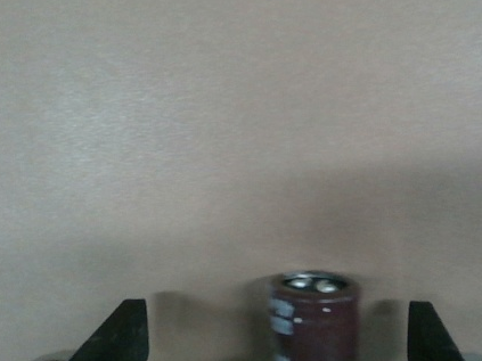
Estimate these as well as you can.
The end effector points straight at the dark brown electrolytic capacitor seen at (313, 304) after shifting 13 mm right and 23 mm up.
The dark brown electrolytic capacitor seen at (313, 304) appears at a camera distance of 128 mm.
